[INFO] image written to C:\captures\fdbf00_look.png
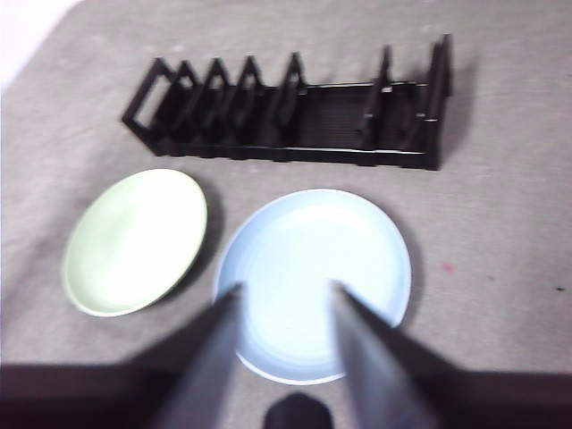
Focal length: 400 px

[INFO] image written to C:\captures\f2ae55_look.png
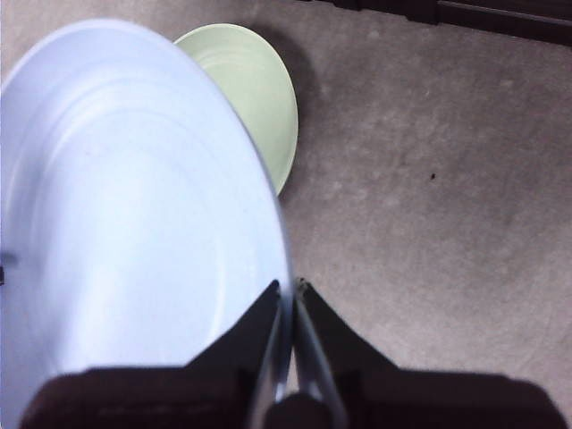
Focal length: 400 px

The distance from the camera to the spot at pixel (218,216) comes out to 165 mm.
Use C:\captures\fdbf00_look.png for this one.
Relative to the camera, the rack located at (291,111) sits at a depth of 524 mm.
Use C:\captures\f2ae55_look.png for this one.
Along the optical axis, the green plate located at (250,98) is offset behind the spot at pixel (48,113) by 185 mm.
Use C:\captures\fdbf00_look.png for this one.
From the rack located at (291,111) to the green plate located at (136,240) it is 264 mm.
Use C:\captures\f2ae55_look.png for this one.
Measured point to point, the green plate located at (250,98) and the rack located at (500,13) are 211 mm apart.
